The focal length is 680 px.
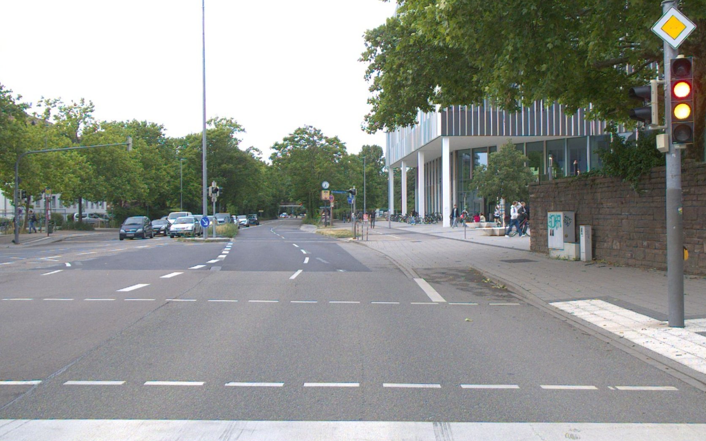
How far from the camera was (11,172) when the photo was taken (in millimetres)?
48091

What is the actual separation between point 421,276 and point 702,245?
21.0 ft

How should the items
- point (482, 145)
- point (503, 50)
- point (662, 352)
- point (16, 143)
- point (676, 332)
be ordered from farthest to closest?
1. point (482, 145)
2. point (16, 143)
3. point (503, 50)
4. point (676, 332)
5. point (662, 352)

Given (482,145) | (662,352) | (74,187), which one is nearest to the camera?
(662,352)

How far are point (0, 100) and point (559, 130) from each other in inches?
1825

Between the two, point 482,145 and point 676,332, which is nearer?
point 676,332

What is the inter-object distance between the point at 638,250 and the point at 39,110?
5278 centimetres

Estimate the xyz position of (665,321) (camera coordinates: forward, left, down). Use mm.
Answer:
(9389, -4334, 1338)

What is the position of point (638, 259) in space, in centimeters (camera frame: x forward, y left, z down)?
(1691, -715, 93)

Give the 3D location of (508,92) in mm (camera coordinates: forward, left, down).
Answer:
(14916, -3427, -2690)

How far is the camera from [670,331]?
8.68 meters

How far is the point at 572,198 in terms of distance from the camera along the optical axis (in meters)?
20.5

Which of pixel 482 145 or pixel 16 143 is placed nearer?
pixel 16 143

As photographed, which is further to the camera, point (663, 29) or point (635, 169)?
point (635, 169)

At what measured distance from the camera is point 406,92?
1797cm

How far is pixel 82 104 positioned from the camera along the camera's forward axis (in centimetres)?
7048

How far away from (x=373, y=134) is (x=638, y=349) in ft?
43.1

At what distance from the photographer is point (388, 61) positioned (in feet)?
59.3

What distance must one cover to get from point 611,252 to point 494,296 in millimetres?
6579

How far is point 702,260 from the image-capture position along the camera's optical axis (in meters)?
14.3

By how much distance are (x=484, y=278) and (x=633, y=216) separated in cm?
407

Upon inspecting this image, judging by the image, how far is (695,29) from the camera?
29.0ft

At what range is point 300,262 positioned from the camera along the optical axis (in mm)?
22183
